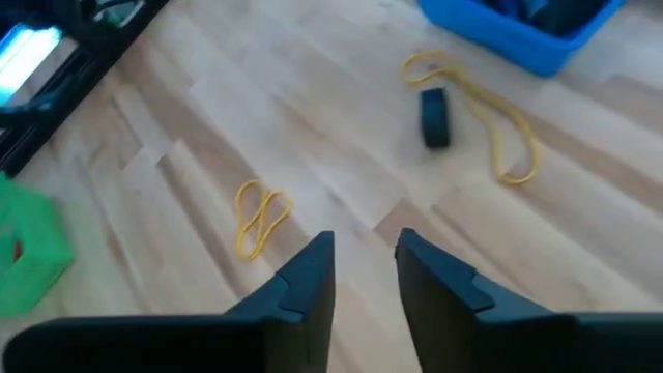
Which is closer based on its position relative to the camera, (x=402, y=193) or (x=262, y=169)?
(x=402, y=193)

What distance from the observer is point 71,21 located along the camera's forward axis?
0.433 meters

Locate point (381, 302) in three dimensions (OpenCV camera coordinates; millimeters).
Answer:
(33, 87, 254)

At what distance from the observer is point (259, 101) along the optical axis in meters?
0.362

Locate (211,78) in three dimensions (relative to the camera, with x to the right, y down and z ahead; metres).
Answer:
(-0.152, -0.131, 0.403)

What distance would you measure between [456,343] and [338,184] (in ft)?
0.774

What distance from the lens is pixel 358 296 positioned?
0.262 meters

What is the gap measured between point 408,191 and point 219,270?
19.2 cm

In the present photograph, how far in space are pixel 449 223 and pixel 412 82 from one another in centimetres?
12.9

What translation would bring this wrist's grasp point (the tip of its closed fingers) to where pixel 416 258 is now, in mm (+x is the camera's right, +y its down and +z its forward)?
(9, -1, -27)

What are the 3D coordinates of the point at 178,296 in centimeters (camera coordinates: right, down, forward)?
(-15.6, 10.8, 32.7)

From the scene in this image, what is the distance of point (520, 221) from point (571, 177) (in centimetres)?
4.5

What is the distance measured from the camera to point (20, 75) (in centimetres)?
60.6

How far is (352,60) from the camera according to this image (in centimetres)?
33.0

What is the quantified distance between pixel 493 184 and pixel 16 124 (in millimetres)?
620

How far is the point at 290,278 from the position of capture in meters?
0.070

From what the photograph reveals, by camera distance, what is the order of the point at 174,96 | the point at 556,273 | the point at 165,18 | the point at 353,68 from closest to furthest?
1. the point at 556,273
2. the point at 353,68
3. the point at 174,96
4. the point at 165,18

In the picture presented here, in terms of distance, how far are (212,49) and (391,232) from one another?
0.327 metres

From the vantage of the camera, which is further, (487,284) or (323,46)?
(323,46)

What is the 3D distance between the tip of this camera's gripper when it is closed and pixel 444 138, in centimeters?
17.0

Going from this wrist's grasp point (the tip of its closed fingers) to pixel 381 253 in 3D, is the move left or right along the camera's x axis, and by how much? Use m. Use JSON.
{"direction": "right", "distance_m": 0.024}

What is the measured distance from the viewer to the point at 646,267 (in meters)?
0.201

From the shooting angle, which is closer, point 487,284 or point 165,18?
point 487,284

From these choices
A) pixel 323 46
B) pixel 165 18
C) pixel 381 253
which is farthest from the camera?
pixel 165 18

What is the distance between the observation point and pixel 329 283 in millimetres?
79

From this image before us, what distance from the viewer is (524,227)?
0.232m

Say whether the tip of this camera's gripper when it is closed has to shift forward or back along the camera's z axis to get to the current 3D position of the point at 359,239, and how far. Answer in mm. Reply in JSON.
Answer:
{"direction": "forward", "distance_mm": 165}
